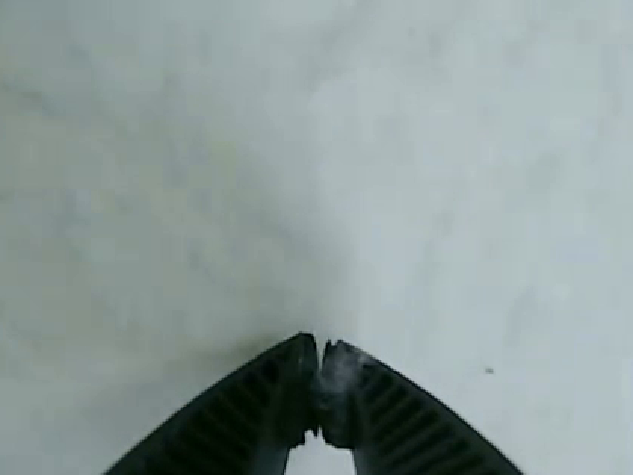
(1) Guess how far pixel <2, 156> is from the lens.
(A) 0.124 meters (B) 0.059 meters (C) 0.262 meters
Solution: A
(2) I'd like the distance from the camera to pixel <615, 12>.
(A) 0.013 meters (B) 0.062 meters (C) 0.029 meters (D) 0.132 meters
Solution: D
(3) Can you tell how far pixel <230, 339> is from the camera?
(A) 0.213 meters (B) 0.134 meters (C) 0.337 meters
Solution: B
